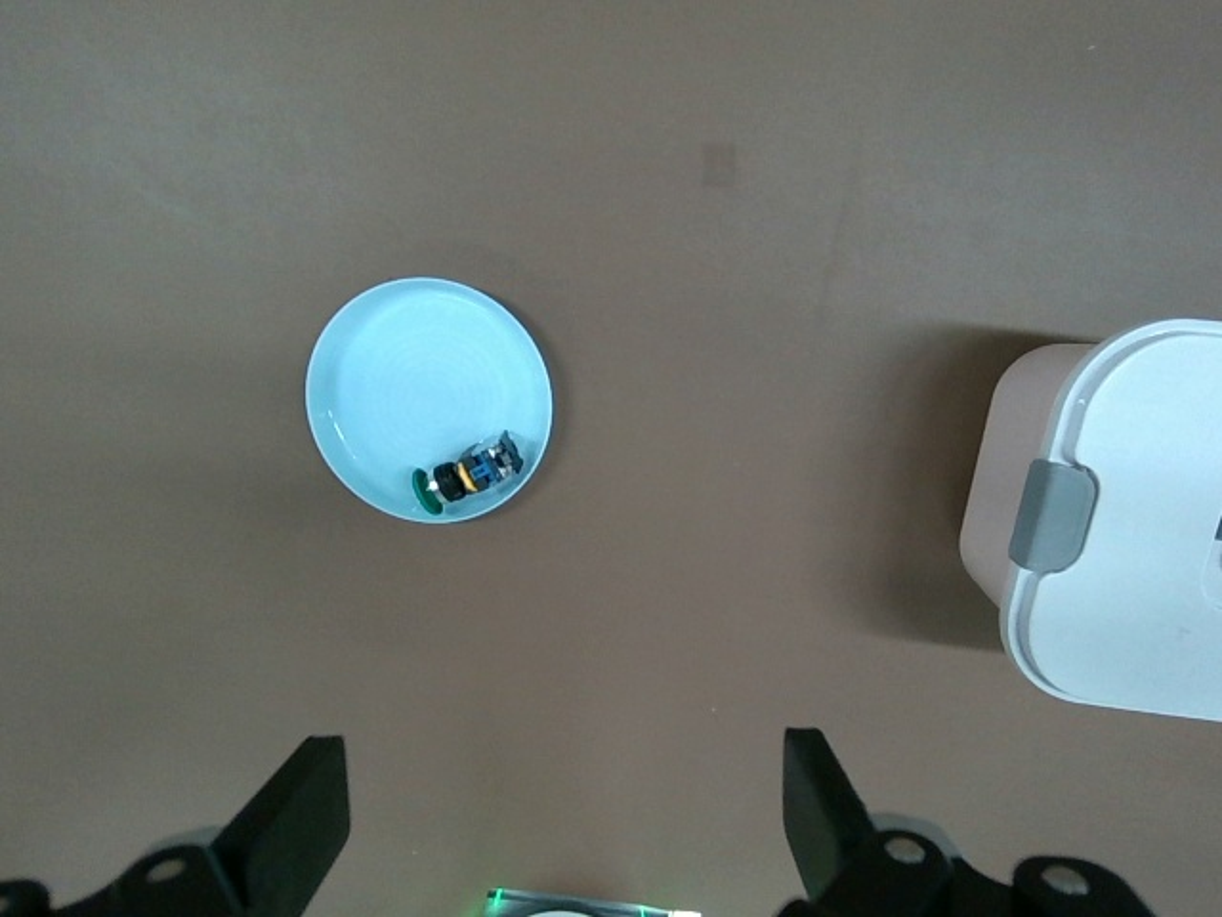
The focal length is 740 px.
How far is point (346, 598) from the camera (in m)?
0.614
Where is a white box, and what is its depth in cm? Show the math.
Pixel: (1127, 574)
Opposite edges: (1091, 348), (1091, 702)
Apparent span = 702 - 348 = 354 px
Actual span: about 21.7 cm
Distance from the camera = focal length * actual span / apparent span = 740 * 21.7 / 354 = 45.4 cm
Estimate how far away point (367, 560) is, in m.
0.606
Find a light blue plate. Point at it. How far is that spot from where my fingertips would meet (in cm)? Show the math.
Where the fingertips would meet: pixel (570, 746), depth: about 16.4 cm
Light blue plate: pixel (380, 381), depth: about 56.8 cm
Forward = object depth - fingertip depth = 56.8 - 16.4 = 40.4 cm
Right of the fingertips: about -17.1 cm
Down from the fingertips: about -12.8 cm
Straight-line distance = sqrt(forward^2 + right^2 + down^2) = sqrt(40.4^2 + (-17.1)^2 + (-12.8)^2) = 45.7 cm
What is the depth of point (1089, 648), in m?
0.446
